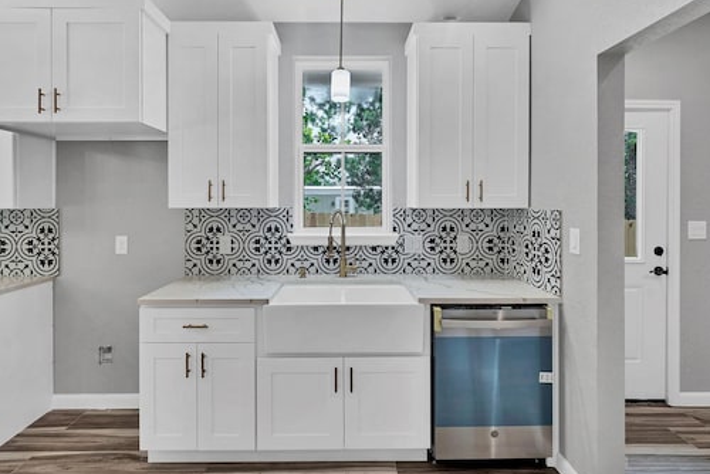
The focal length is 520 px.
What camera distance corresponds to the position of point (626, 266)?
3.64 m

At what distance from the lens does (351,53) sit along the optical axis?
336cm

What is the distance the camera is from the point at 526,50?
9.83ft

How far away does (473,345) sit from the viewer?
2.68m

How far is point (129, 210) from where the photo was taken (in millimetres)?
3370

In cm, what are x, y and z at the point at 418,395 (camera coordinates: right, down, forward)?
(32, 81, 271)

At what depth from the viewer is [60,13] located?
8.33ft

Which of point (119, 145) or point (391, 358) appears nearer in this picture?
point (391, 358)

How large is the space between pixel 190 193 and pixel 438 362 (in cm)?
166

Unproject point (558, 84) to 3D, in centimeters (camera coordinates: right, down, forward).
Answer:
(104, -78, 265)

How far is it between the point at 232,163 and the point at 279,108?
623 mm

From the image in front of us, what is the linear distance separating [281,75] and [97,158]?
1.32m

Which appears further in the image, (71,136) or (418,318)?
(71,136)

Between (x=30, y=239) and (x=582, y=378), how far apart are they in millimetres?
3354

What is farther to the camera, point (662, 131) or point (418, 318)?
point (662, 131)

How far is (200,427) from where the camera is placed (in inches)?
106

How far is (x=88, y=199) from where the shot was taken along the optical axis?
335cm

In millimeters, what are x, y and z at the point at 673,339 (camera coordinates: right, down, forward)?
(2138, 687, 3580)

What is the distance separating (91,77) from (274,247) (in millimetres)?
1447

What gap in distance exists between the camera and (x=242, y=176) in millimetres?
2981

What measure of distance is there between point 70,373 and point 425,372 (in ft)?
7.73
